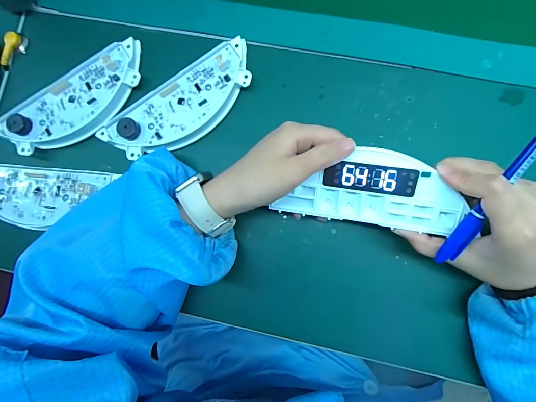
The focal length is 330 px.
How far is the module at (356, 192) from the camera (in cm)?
27.9
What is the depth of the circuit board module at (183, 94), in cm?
34.3
